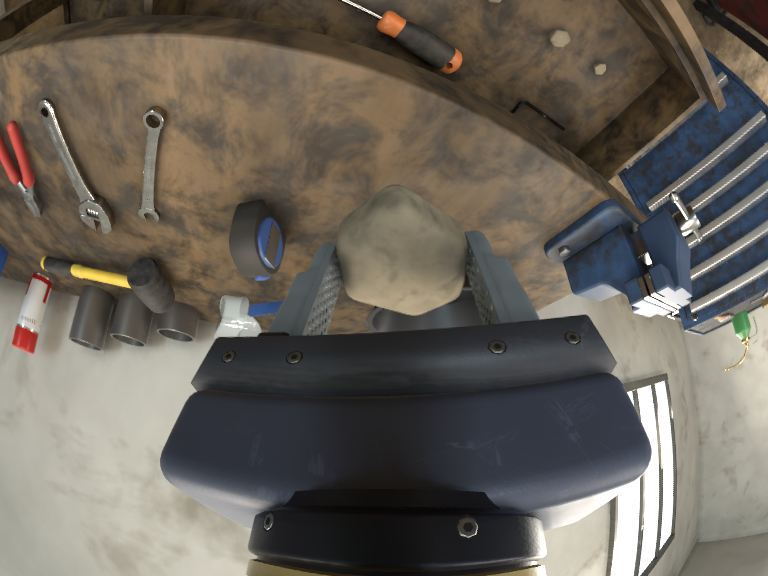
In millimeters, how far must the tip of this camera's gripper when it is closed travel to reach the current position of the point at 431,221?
35

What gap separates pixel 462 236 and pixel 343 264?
0.189 feet

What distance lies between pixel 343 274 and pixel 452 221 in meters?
0.059

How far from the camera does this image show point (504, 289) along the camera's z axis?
0.107 metres

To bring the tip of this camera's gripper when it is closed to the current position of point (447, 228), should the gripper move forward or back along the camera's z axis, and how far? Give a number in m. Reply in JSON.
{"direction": "back", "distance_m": 0.028}

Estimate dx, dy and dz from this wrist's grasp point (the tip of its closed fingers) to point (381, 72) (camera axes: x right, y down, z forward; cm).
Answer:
(-1.1, -13.3, 1.7)

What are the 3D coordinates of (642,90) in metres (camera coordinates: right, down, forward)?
(0.383, -0.293, 0.271)

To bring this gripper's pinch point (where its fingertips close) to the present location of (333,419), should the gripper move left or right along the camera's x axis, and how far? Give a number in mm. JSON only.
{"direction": "left", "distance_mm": 20}

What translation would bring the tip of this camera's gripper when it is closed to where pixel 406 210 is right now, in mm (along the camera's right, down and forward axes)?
(0, -13, -38)

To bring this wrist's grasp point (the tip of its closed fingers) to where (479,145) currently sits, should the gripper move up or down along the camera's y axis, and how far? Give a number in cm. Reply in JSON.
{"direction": "up", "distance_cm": 10.5}

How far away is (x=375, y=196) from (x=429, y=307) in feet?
0.217

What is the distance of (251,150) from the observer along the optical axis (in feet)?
0.765

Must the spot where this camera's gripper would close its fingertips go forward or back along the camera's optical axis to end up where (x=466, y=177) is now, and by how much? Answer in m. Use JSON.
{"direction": "forward", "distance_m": 0.112}

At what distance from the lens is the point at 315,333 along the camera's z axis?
116 mm

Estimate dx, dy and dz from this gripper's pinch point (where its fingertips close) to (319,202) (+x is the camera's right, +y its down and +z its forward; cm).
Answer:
(-7.6, -6.9, 14.0)

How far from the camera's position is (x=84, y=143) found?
17.5 cm

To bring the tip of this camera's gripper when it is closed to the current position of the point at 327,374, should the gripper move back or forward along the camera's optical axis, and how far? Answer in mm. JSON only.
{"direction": "back", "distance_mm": 93}

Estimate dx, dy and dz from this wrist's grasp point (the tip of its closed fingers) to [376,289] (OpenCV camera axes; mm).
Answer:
(-13, 20, -10)

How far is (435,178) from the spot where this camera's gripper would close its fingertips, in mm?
148

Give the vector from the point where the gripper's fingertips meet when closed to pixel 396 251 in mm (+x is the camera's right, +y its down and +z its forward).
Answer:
(-4, 3, -29)
